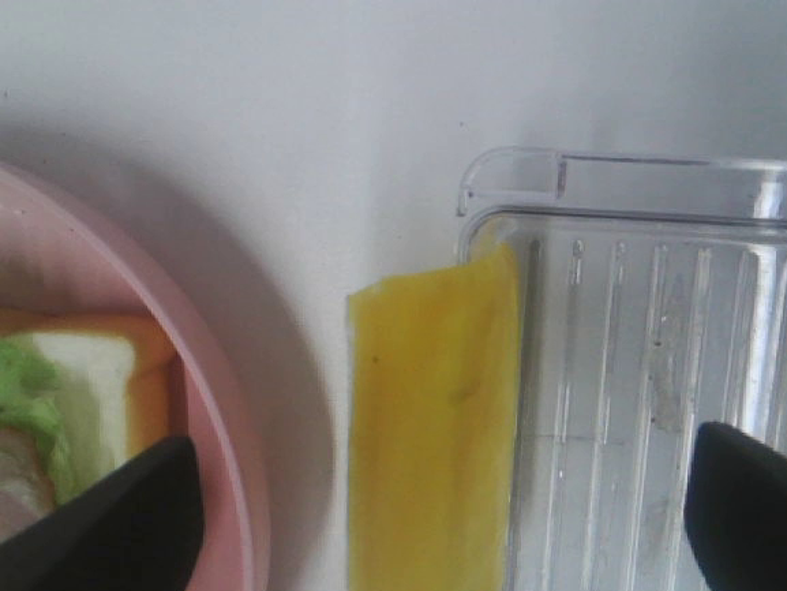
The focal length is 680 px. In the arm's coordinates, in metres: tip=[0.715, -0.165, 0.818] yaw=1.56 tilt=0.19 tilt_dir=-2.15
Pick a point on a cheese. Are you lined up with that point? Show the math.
Cheese: pixel (431, 452)
Where the gripper would land: (446, 448)
Offset right in the image ≈ -0.002 m
Offset up in the image ≈ 0.000 m
Image right, in the arm's axes = (cos(yaw), sin(yaw)) = (cos(1.56), sin(1.56)) = (0.011, 1.000)
Image up, in the arm's axes = (-sin(yaw), cos(yaw)) = (-1.000, 0.011)
Move = offset right × image right + offset up × image up = -0.002 × (0.011, 1.000) + 0.000 × (-1.000, 0.011) = (0.000, -0.002) m
Target = tip + move = (0.715, -0.165) + (0.000, -0.002) = (0.715, -0.167) m
Length of the move = √(0.000² + (-0.002)²) = 0.002 m
Lined up (within 0.02 m)? 0.002 < 0.02, so yes
